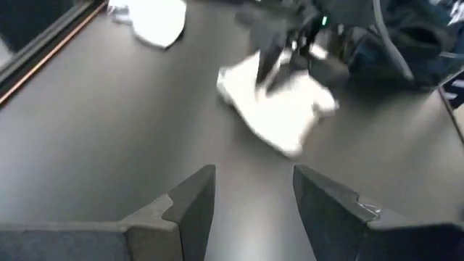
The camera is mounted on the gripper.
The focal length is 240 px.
fingertip distance (the white towel located at (279, 101)) = 11 in
